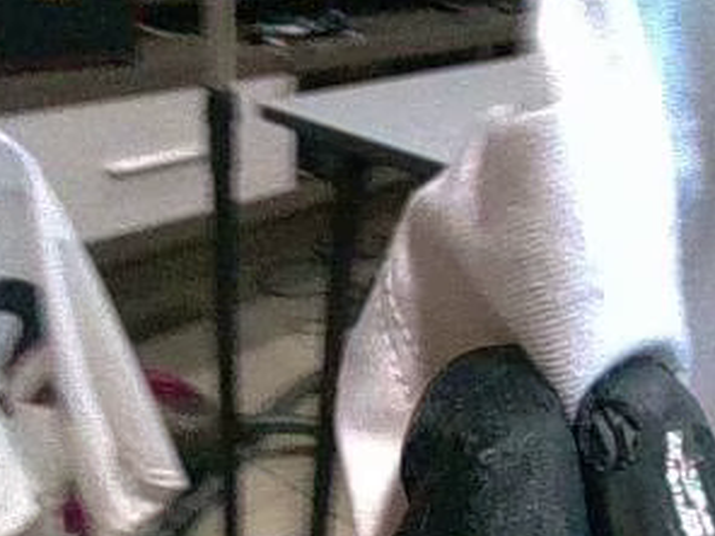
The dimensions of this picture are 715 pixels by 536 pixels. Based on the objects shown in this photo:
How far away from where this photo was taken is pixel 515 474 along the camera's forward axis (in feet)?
0.223

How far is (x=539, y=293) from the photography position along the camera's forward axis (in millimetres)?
85

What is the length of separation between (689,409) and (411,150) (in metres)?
0.783

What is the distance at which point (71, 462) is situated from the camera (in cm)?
67.5

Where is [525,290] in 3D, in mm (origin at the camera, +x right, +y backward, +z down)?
(15, -87, 2)

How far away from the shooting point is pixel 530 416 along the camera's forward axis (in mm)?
73

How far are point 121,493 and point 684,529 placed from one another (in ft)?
2.207

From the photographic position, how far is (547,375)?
3.11 inches

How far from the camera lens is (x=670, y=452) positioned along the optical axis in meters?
0.069

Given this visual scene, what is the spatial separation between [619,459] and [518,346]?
16 mm

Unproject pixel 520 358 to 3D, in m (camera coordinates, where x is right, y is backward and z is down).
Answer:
(0.014, -0.080, 0.008)

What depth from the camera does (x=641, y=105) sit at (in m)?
0.099

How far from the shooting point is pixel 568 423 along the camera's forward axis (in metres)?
0.074

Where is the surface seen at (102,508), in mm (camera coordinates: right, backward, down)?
(-171, -684, 164)

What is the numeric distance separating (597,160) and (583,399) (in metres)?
0.028

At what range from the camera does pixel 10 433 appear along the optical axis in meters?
0.667
